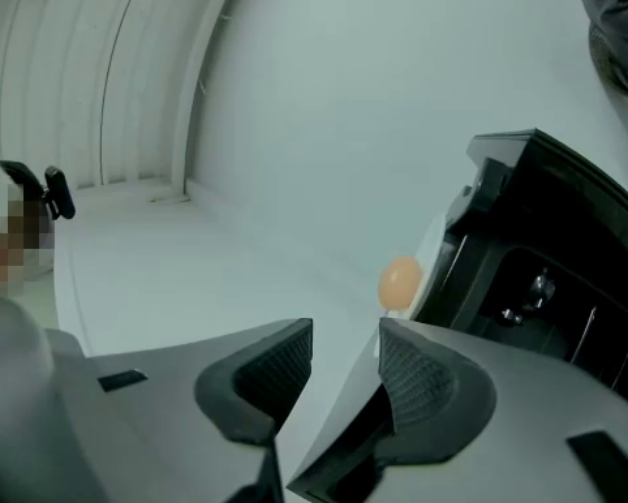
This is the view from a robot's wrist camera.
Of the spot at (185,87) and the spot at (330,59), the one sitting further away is the spot at (185,87).
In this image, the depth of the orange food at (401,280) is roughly 171 millimetres.
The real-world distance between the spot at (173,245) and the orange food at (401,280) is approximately 1226 millimetres.
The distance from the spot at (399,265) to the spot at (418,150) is 607 millimetres.
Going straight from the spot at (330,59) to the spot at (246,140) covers 625 millimetres.
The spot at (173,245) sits 1029 millimetres from the camera.
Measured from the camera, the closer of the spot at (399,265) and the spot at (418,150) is the spot at (399,265).
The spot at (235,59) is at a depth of 883 millimetres.
